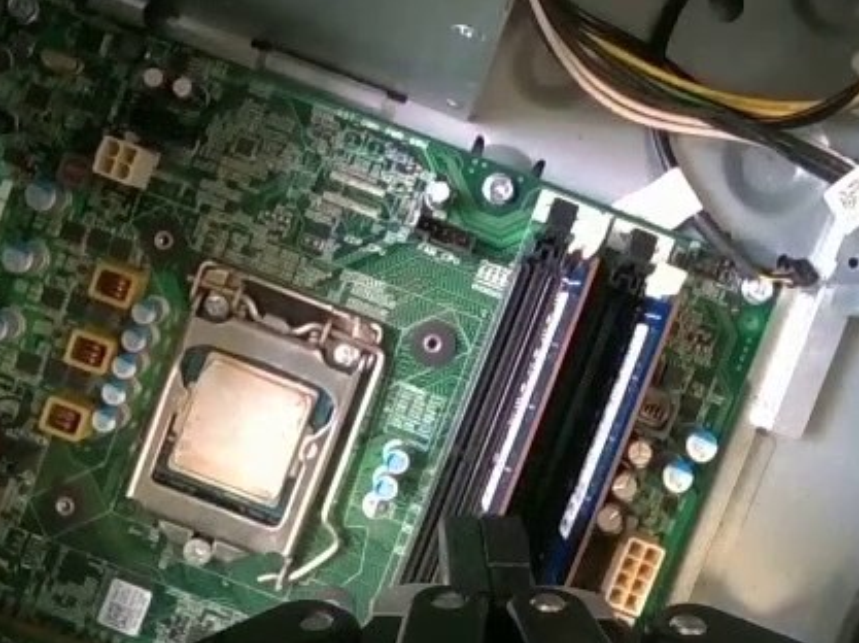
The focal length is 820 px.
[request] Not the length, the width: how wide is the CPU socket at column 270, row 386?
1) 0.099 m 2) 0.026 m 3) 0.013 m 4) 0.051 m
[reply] 4
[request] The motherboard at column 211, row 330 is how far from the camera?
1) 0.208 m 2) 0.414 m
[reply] 1
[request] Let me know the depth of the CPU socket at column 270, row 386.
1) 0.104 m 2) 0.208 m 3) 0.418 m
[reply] 2
